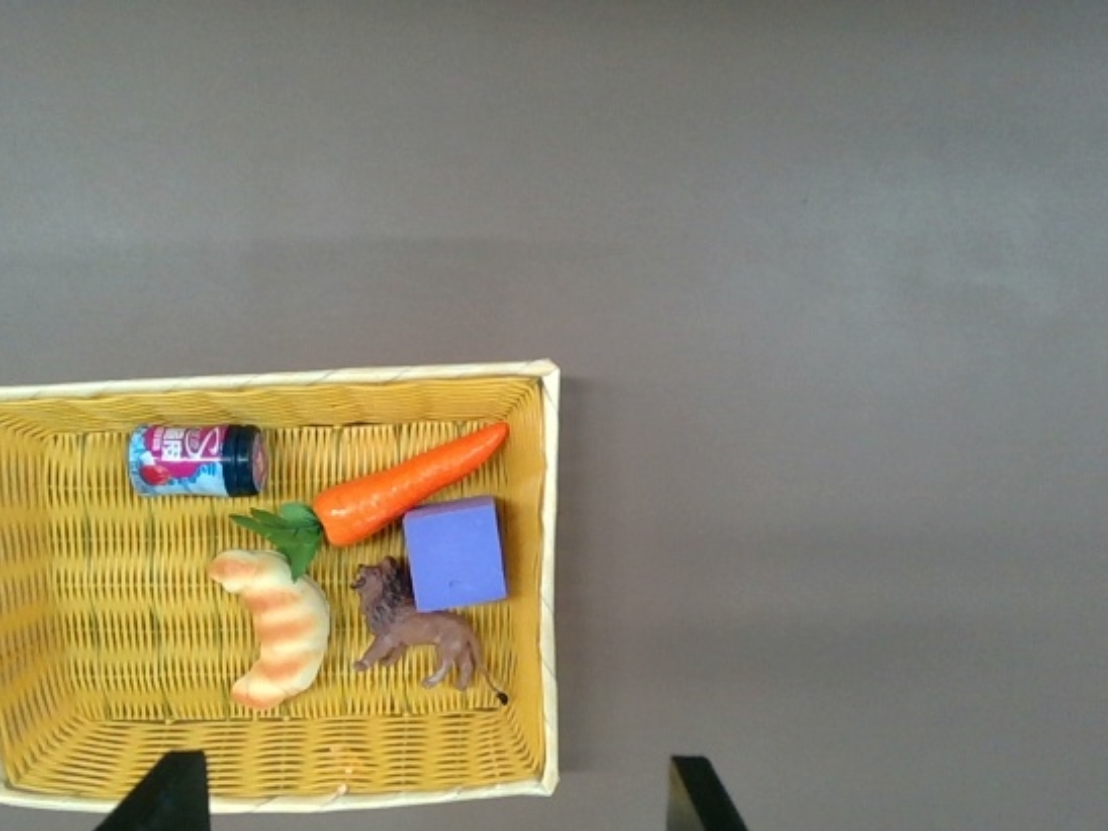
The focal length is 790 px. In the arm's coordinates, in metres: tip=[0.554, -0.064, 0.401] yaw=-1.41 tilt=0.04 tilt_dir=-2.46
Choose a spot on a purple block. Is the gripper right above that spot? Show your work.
Purple block: at (455, 546)
Where the gripper would land: (466, 500)
Error right in the picture ≈ -0.007 m
Error up in the picture ≈ -0.027 m
Picture right, in the arm's axes = (cos(yaw), sin(yaw)) = (cos(-1.41), sin(-1.41)) = (0.160, -0.987)
Picture up, in the arm's axes = (-sin(yaw), cos(yaw)) = (0.987, 0.160)
Move = error right × picture right + error up × picture up = -0.007 × (0.160, -0.987) + (-0.027) × (0.987, 0.160) = (-0.028, 0.003) m
Goal = tip + move = (0.554, -0.064) + (-0.028, 0.003) = (0.526, -0.061) m
Length of the move = √((-0.028)² + 0.003²) = 0.028 m
Lined up (within 0.02 m)? 0.028 ≥ 0.02, so no
